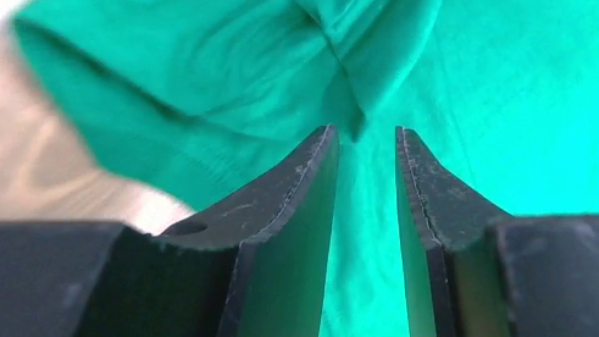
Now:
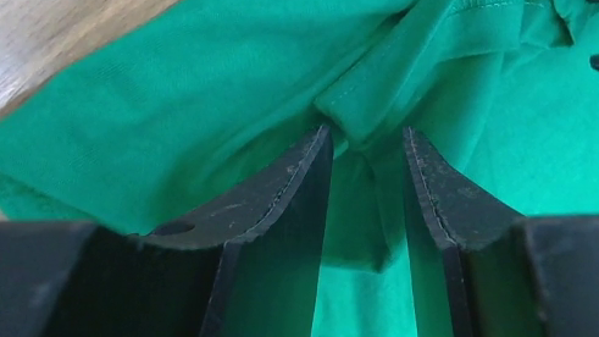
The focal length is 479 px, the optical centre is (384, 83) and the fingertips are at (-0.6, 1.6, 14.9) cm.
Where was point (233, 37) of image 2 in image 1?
out of view
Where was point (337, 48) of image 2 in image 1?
out of view
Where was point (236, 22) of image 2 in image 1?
out of view
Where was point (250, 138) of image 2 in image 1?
[242, 23]
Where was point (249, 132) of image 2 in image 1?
[241, 18]
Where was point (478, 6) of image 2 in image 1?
out of view
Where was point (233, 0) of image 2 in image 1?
out of view
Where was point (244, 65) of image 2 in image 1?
out of view
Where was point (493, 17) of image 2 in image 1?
out of view
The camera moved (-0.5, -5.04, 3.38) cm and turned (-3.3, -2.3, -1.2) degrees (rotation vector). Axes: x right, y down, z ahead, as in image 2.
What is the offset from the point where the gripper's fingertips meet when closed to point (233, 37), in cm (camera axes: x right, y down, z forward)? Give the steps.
In image 1: out of view, so can't triangulate
Depth ~ 13.8 cm
Right of the camera = (x - centre x) * depth / focal length = (233 - 384) * 13.8 / 479 = -4.4 cm
Down from the camera = (y - centre y) * depth / focal length = (37 - 83) * 13.8 / 479 = -1.3 cm
From the fingertips = (right, down, depth) - fingertips = (-4.4, -1.3, 13.8) - (-0.6, 1.6, 14.9) = (-3.8, -2.9, -1.1) cm
Would closing now pinch that exact spot? no
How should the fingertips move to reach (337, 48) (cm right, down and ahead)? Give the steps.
In image 1: out of view, so can't triangulate
Depth ~ 15.5 cm
Right of the camera = (x - centre x) * depth / focal length = (337 - 384) * 15.5 / 479 = -1.5 cm
Down from the camera = (y - centre y) * depth / focal length = (48 - 83) * 15.5 / 479 = -1.1 cm
From the fingertips = (right, down, depth) - fingertips = (-1.5, -1.1, 15.5) - (-0.6, 1.6, 14.9) = (-0.9, -2.7, 0.6) cm
Would closing now pinch that exact spot? no
